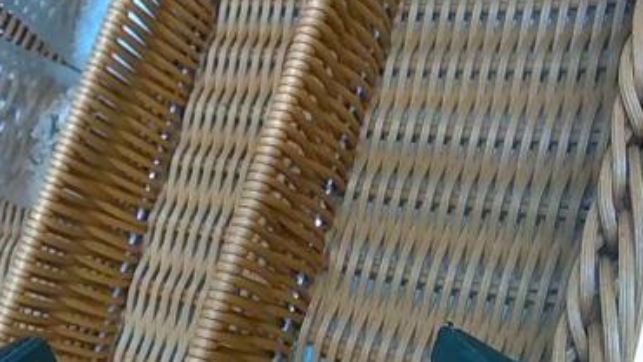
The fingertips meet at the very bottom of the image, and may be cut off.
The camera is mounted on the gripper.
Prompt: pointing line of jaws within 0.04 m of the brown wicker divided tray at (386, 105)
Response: No

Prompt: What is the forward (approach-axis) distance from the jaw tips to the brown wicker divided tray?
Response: Approximately 0.116 m

